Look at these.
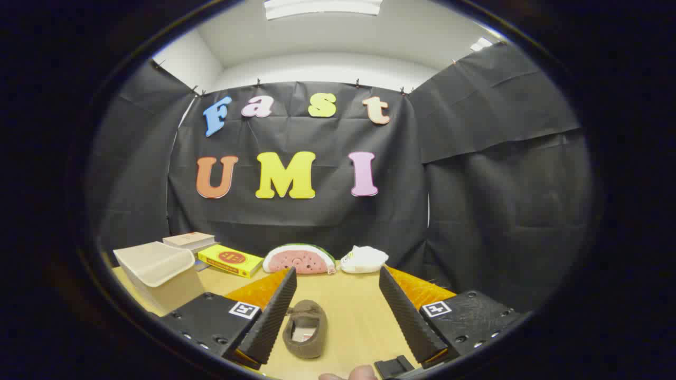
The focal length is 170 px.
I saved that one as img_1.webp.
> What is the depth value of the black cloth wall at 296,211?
93.5 centimeters
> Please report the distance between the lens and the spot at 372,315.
33.0 centimeters
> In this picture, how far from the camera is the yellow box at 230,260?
53.5 centimeters
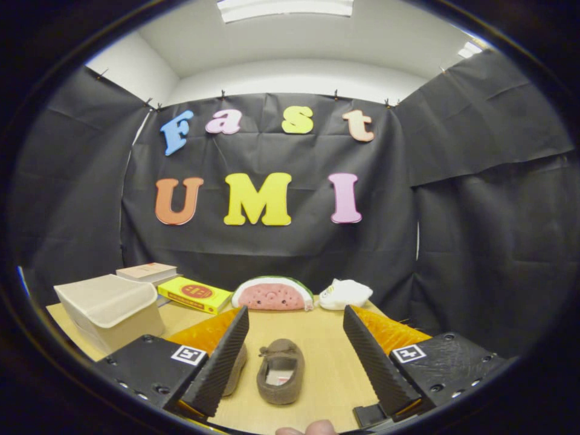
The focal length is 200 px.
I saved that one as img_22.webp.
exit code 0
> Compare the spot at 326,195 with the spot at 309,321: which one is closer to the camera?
the spot at 309,321
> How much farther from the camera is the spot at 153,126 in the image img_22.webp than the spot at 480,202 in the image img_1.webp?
40.7 centimeters
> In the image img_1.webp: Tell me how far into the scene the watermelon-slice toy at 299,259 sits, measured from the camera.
60.4 centimeters
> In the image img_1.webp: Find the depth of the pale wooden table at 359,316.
32.9 centimeters
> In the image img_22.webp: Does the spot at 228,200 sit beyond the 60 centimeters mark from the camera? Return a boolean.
true
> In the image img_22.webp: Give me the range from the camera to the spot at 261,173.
102.7 centimeters
